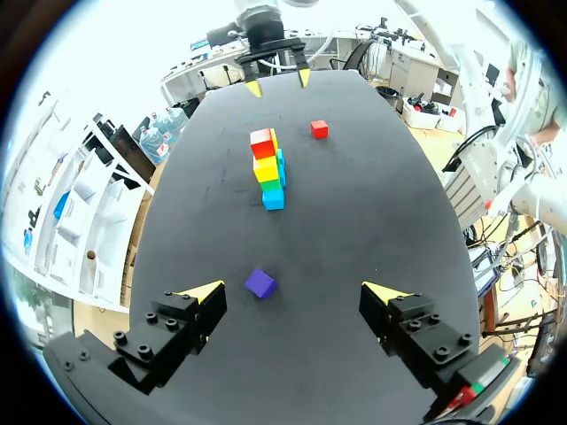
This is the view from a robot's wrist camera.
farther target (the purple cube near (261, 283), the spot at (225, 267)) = the spot at (225, 267)
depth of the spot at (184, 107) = 194 cm
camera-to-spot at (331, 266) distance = 26 cm
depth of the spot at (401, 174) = 32 cm
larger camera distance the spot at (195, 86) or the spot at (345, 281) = the spot at (195, 86)
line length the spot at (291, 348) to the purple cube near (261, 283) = 10 cm
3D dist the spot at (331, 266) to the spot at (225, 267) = 17 cm
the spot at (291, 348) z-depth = 21 cm
